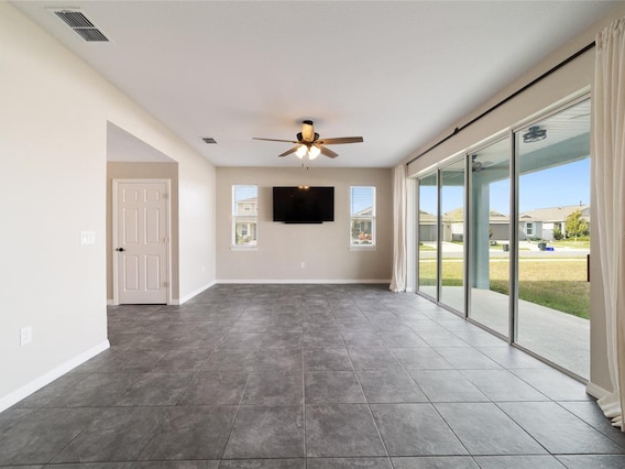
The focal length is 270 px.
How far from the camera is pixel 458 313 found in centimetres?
404

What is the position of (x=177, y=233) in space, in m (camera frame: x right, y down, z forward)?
(-2.31, -0.01, 4.55)

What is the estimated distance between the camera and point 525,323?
307cm

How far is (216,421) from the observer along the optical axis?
5.77 ft

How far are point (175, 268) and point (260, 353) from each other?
2679 mm

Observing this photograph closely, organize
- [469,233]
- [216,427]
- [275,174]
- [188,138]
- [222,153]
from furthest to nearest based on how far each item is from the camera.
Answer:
[275,174] → [222,153] → [188,138] → [469,233] → [216,427]

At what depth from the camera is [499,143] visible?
3.22 meters

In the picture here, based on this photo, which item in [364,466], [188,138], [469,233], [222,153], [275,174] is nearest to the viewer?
[364,466]

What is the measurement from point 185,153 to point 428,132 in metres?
4.13

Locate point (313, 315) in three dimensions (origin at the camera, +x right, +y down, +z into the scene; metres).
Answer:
(0.00, 1.21, 4.01)

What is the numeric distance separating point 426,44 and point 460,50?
0.32 m

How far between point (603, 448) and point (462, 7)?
9.47 ft

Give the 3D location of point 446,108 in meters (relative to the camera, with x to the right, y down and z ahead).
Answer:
(1.66, -1.57, 3.35)

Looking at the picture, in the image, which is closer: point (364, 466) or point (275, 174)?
point (364, 466)

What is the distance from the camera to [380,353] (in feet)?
9.03

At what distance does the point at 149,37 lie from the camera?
83.2 inches

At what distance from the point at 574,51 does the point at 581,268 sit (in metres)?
1.85

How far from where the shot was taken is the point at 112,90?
2853 millimetres

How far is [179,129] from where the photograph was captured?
13.2ft

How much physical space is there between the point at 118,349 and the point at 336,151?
4399 millimetres

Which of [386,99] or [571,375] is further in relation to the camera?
[386,99]

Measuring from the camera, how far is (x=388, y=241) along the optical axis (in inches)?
257

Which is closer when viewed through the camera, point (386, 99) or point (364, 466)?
point (364, 466)
